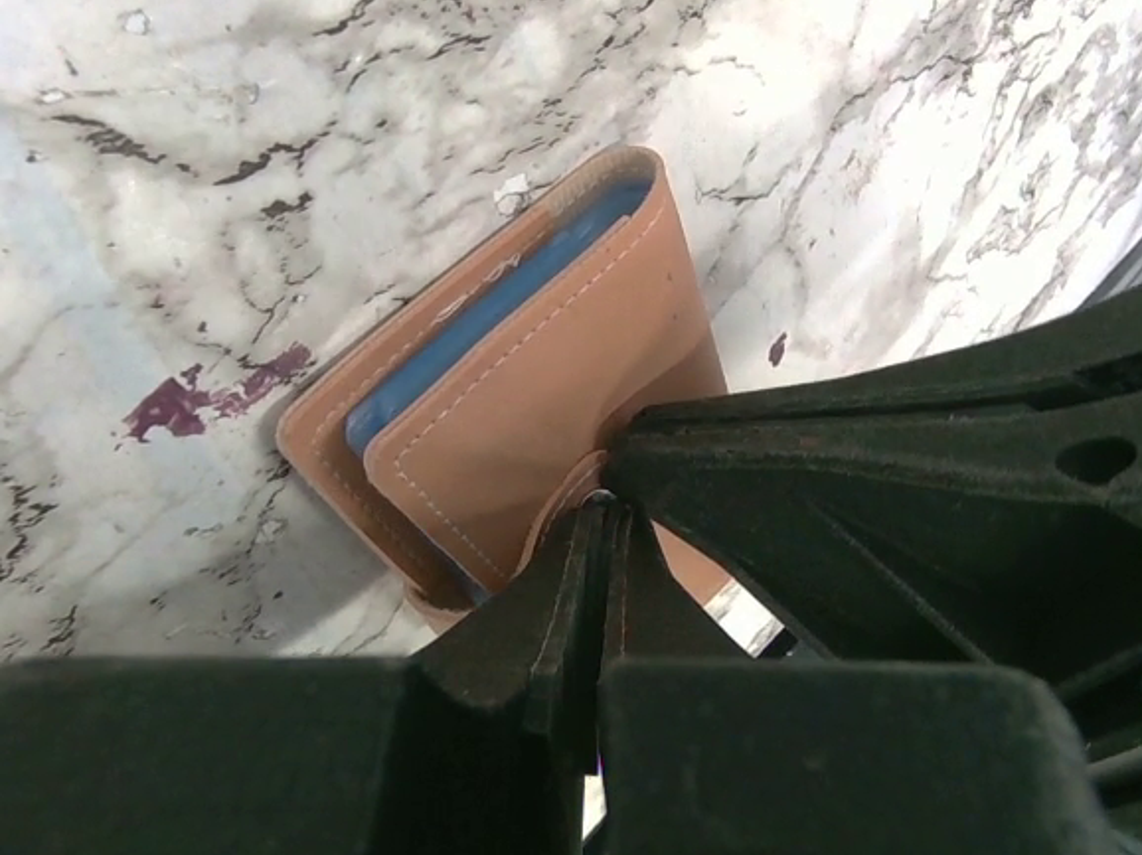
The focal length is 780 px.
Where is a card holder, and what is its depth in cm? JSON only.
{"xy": [536, 399], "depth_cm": 12.9}
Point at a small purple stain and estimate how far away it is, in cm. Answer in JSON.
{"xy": [188, 395], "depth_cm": 10.3}
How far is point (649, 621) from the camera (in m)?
0.090
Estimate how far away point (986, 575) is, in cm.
12.3
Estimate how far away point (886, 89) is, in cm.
19.8
